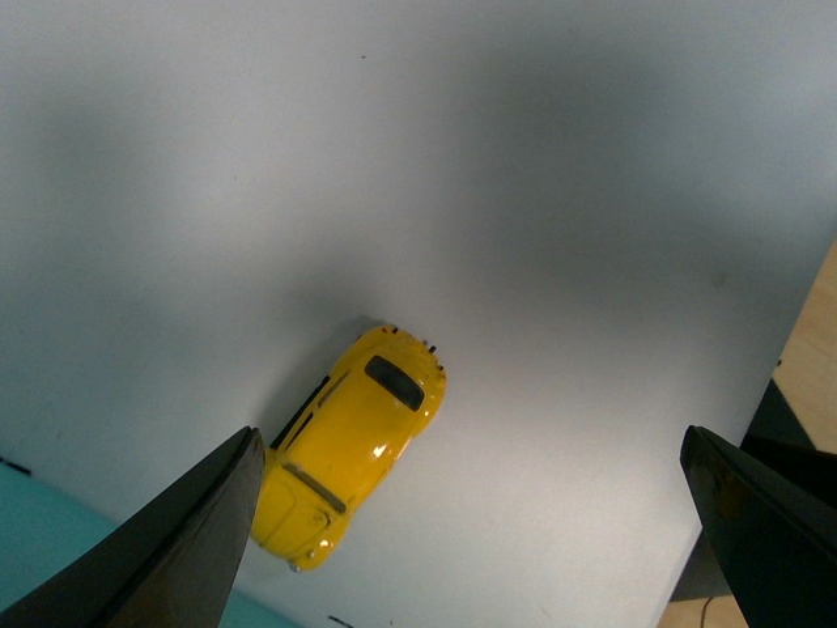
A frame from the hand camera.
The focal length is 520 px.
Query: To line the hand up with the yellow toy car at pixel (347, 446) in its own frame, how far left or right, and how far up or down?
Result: Shift 3.4 cm left and 6.2 cm down.
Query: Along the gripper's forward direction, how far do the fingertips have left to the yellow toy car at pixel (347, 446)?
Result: 6.1 cm forward.
